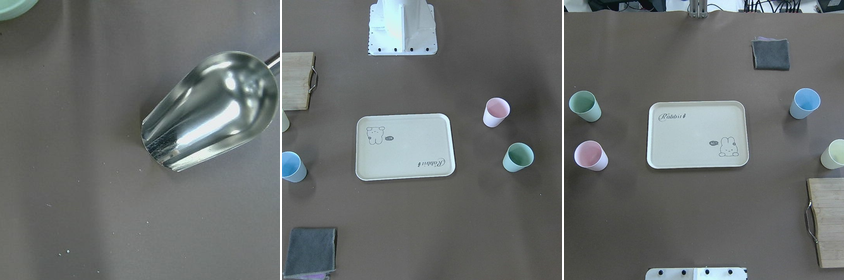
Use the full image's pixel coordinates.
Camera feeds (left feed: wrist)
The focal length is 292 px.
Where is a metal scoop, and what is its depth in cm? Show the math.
Pixel: (212, 111)
Edges: (213, 55), (252, 139)
Apparent size = sqrt((252 - 213)**2 + (139 - 55)**2) = 93 px
Real size ~ 9.7 cm
Distance = focal length * real size / apparent size = 292 * 9.7 / 93 = 30.5 cm
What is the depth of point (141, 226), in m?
0.349
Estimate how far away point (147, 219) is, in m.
0.349
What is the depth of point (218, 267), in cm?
34.6
